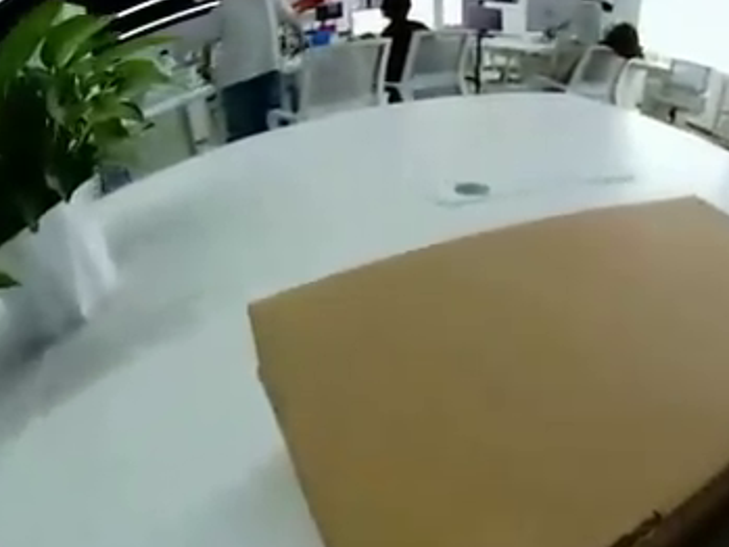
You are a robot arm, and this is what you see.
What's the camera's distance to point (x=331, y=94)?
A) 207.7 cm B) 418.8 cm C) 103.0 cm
A
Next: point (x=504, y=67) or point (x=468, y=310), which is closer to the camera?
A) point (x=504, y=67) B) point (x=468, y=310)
B
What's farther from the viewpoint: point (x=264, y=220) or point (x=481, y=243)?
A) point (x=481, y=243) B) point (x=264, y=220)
B
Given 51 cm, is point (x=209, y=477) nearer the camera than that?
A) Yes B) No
A
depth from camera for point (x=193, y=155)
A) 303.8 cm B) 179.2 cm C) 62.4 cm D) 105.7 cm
A
